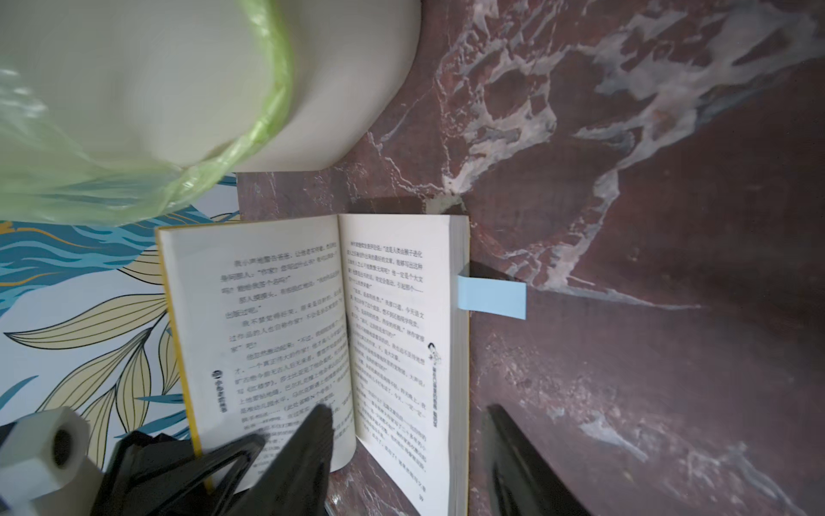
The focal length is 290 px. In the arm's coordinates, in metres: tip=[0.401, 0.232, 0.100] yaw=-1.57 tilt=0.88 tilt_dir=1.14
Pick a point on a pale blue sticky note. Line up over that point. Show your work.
Pale blue sticky note: pixel (491, 296)
Spot straight below the gripper: (530, 339)
Offset right in the image ~ -0.022 m
Offset up in the image ~ 0.018 m
Image right, in the arm's axes = (cos(yaw), sin(yaw)) = (cos(-1.57), sin(-1.57)) = (0.001, -1.000)
Image up, in the arm's axes = (-sin(yaw), cos(yaw)) = (1.000, 0.001)
Move = offset right * image right + offset up * image up = -0.022 * (0.001, -1.000) + 0.018 * (1.000, 0.001) = (0.018, 0.022) m
Target = tip + move = (0.401, 0.232) + (0.018, 0.022) = (0.419, 0.254) m
Length of the move = sqrt(0.018**2 + 0.022**2) = 0.028 m
Already lined up (within 0.02 m)? 0.028 >= 0.02, so no
